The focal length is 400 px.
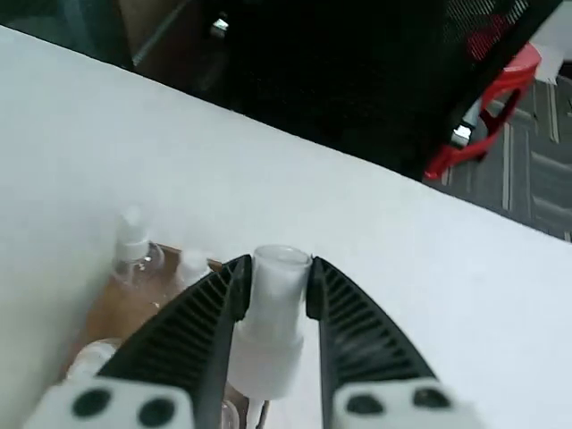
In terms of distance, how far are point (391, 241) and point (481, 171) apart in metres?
1.195

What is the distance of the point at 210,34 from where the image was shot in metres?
0.747

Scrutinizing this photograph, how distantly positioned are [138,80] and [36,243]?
252 millimetres

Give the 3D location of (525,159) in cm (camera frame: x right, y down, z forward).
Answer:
(88.9, -21.2, 155.8)

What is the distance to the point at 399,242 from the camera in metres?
0.462

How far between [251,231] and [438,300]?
21.4 cm

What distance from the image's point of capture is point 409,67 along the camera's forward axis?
0.642 metres

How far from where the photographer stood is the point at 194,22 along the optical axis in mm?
1463

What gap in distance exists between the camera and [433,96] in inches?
26.60

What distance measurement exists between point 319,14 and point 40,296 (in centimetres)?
53.1

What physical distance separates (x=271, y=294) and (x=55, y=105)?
0.486 metres

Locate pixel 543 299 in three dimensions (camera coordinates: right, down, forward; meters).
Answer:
(0.277, 0.095, 0.451)

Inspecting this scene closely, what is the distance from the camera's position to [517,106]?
1.715 m

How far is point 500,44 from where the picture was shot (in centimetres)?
56.5

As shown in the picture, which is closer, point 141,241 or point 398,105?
point 141,241

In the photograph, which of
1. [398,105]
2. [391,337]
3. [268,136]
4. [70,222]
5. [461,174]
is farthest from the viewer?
[461,174]

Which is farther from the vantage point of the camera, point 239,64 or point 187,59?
point 187,59

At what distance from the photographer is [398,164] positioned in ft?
2.742

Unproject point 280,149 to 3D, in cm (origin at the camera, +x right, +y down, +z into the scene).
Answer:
(-1.9, -8.2, 51.0)

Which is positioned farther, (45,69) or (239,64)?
(239,64)

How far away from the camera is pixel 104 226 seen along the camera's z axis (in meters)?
0.421

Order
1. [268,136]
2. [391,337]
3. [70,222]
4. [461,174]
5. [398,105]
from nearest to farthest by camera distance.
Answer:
1. [391,337]
2. [70,222]
3. [268,136]
4. [398,105]
5. [461,174]

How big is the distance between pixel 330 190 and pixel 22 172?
13.54 inches
